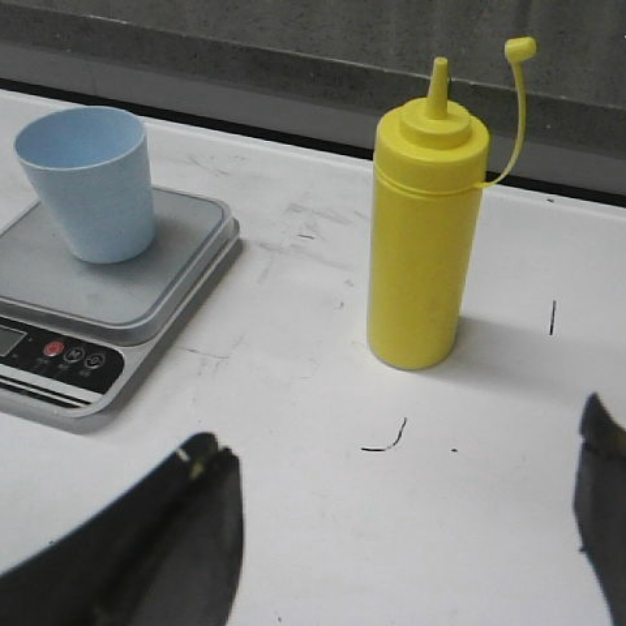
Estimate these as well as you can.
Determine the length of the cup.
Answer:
0.100 m
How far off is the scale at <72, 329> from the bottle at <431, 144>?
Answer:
0.257 m
